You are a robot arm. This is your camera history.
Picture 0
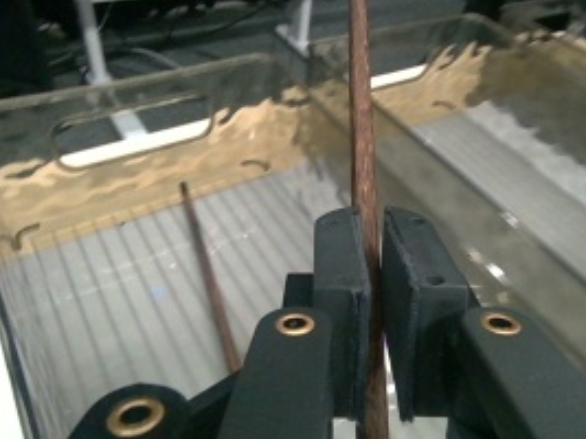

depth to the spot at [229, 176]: 30.3cm
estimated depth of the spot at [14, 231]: 25.3cm
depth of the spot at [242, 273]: 25.5cm
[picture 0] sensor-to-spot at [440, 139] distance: 35.6cm
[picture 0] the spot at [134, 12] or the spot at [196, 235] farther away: The spot at [134, 12]
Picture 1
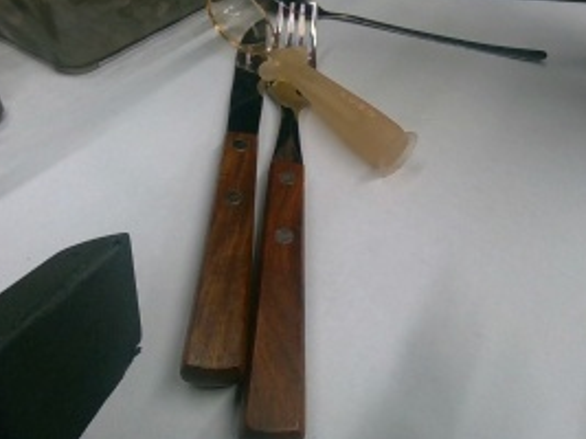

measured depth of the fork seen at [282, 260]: 14.9cm
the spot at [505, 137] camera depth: 22.2cm
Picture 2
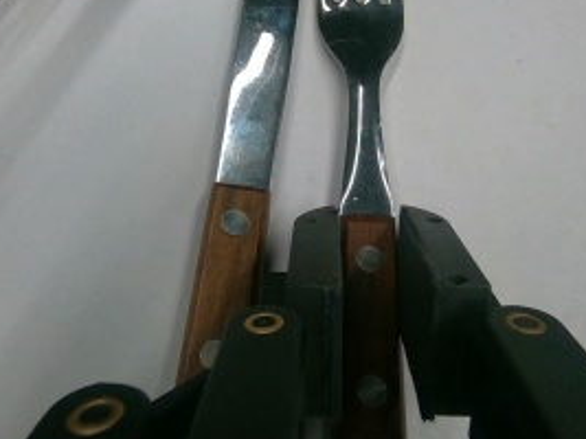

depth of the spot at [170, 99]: 12.3cm
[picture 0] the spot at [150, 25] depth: 179.6cm
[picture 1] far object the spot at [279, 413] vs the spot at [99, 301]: The spot at [279, 413]
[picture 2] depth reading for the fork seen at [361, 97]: 12.1cm
